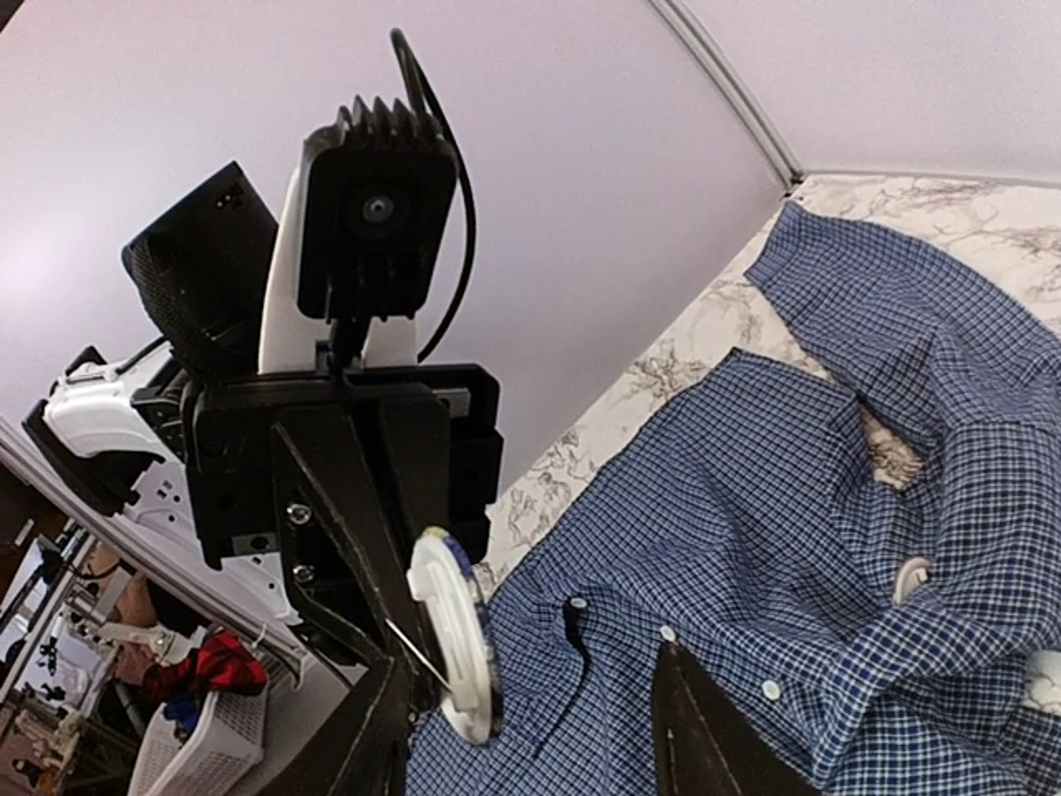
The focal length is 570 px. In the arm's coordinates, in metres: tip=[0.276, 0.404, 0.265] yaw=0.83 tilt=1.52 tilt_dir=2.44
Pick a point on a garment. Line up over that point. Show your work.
Garment: at (741, 529)
Where the gripper would land: (523, 683)
Gap right in the picture ≈ 0.001 m
Gap up in the picture ≈ 0.223 m
Picture right, in the arm's axes = (cos(yaw), sin(yaw)) = (cos(0.83), sin(0.83)) = (0.675, 0.738)
Picture up, in the arm's axes = (-sin(yaw), cos(yaw)) = (-0.738, 0.675)
Move = gap right * picture right + gap up * picture up = 0.001 * (0.675, 0.738) + 0.223 * (-0.738, 0.675) = (-0.164, 0.151) m
New position = tip + move = (0.276, 0.404) + (-0.164, 0.151) = (0.112, 0.555) m
Length of the move = sqrt((-0.164)^2 + 0.151^2) = 0.223 m
Already lined up (within 0.02 m)? 0.223 >= 0.02, so no
